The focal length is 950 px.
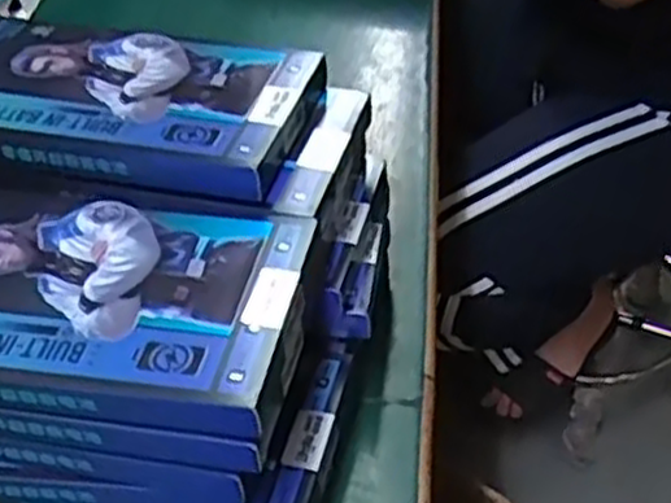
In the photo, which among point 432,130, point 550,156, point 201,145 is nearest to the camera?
point 201,145

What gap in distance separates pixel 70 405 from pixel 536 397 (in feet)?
3.17

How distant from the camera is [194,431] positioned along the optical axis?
0.31 meters

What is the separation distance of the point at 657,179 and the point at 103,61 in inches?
26.40

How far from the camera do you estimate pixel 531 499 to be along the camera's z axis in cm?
123.0

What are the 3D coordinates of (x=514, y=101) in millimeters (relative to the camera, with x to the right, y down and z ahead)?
(206, -171, 1091)

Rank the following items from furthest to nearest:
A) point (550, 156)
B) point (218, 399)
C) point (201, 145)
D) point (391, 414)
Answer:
point (550, 156), point (391, 414), point (201, 145), point (218, 399)

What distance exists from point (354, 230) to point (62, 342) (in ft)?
0.47

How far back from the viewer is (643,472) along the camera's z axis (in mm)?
1247

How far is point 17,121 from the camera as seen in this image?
39.5 cm

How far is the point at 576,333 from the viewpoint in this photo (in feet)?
3.93

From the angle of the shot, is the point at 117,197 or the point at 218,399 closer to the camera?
the point at 218,399

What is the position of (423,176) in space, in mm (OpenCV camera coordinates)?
(52, -43, 553)

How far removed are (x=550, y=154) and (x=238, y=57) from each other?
535mm

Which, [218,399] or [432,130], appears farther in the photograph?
[432,130]

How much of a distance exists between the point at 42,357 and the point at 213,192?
0.10 meters

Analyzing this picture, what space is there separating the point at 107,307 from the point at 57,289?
22mm

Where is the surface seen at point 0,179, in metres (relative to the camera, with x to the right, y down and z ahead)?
(-0.140, -0.029, 0.407)

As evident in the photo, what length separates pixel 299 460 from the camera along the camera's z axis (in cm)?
36.6

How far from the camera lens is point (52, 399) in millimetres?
316

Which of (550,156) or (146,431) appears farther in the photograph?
(550,156)

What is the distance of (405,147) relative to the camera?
1.888 feet

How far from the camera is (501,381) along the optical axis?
1178 millimetres
